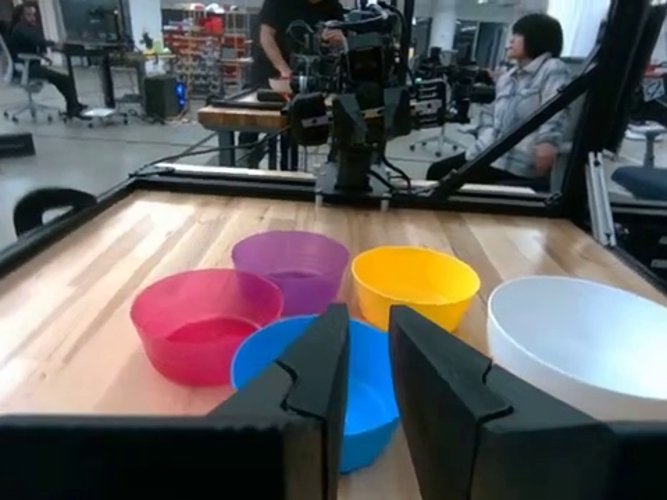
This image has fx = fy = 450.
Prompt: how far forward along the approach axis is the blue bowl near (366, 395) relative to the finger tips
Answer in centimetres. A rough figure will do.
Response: 19 cm

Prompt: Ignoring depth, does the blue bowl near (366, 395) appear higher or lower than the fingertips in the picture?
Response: lower

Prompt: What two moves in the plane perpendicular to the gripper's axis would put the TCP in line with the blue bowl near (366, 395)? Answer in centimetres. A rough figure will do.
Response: 2 cm right, then 16 cm down

